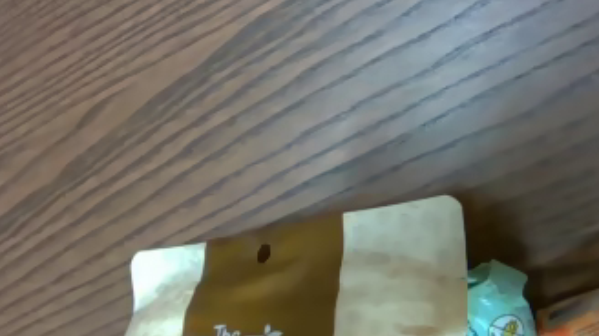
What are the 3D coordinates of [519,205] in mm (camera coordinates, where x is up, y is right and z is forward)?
(-14, 79, 213)

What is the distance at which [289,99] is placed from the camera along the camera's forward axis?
0.772 feet

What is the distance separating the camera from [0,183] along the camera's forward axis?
0.29 m

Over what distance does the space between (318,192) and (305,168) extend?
1.1cm

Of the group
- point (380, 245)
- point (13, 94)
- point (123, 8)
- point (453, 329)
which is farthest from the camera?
point (13, 94)

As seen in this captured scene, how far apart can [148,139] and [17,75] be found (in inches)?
2.89

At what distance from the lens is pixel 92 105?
264mm

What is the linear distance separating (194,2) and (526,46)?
0.416 ft

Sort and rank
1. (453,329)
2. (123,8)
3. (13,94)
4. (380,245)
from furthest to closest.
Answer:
(13,94) → (123,8) → (380,245) → (453,329)

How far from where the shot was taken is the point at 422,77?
0.717 feet

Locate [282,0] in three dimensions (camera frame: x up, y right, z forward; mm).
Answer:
(63, -7, 231)

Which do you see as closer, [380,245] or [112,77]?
[380,245]

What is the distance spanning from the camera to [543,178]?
209mm

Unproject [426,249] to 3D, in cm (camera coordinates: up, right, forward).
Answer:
(-2.6, 4.1, 19.0)

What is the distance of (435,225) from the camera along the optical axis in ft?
0.63

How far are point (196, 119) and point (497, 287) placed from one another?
0.14 m

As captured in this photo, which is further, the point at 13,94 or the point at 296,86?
the point at 13,94

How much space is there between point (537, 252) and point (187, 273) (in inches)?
5.49

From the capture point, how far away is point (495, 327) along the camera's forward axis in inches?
7.36

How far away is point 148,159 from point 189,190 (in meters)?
0.02

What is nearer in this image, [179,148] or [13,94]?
[179,148]

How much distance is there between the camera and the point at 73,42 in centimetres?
26.3

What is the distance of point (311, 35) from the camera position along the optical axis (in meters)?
0.23
